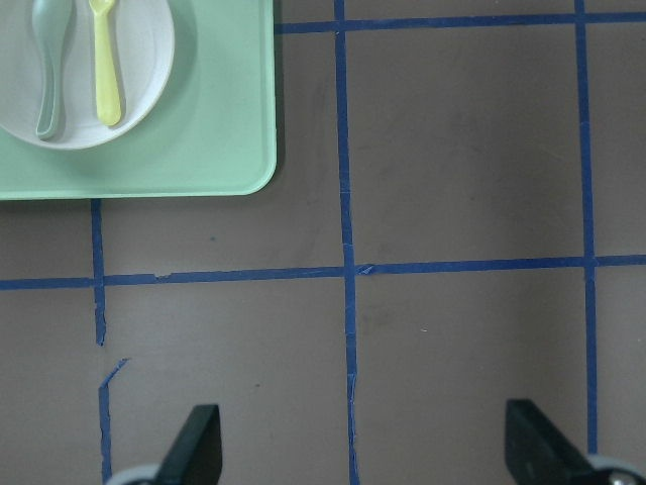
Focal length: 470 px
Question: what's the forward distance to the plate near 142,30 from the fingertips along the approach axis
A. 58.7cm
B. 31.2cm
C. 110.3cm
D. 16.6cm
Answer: B

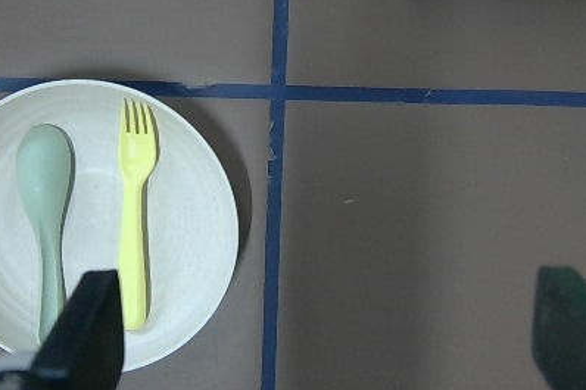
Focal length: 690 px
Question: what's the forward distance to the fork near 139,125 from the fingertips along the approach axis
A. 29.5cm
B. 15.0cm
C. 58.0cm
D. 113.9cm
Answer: A

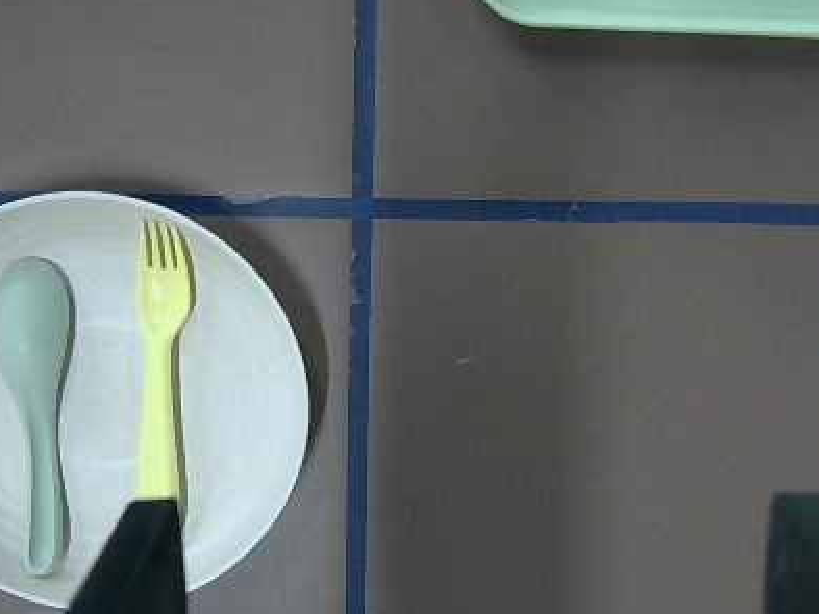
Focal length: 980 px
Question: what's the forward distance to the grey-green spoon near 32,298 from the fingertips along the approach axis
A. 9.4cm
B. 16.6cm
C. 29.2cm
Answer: C

